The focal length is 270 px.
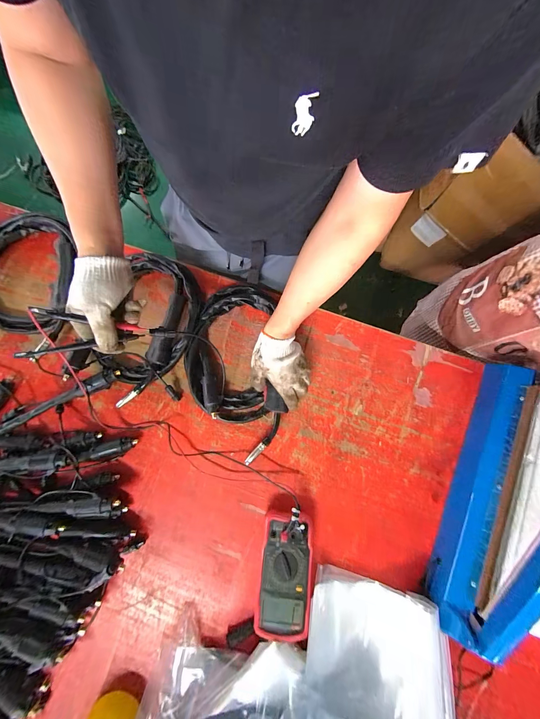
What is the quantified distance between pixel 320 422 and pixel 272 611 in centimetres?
34.5

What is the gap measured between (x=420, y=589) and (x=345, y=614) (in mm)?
151

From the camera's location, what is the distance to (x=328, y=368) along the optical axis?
2.004ft

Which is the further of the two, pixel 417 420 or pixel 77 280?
pixel 417 420

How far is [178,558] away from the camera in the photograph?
536 mm

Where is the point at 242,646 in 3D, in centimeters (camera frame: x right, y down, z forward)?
(-4.9, 51.6, 48.7)

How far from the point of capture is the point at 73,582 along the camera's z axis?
18.26 inches

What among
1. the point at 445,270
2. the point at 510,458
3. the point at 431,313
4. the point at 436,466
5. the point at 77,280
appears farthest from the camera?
the point at 445,270

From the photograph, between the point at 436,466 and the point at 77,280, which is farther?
the point at 436,466

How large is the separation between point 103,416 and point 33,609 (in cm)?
32.5

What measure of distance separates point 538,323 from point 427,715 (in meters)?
0.683

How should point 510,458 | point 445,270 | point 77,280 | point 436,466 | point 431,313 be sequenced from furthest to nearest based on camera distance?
point 445,270 > point 431,313 > point 436,466 > point 510,458 > point 77,280

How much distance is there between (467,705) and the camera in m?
0.496

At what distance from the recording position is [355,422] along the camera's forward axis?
0.592 m

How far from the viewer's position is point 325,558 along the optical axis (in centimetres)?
53.6

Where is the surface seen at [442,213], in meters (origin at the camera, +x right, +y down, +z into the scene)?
(0.521, -0.443, 0.819)

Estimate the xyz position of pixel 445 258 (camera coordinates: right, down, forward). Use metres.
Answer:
(0.698, -0.401, 1.076)

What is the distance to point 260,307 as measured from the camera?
0.606 metres

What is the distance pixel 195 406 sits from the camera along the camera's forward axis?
594 millimetres

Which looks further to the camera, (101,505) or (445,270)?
(445,270)

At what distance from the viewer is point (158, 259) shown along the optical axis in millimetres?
590

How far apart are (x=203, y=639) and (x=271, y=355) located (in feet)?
1.806

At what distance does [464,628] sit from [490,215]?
0.919m
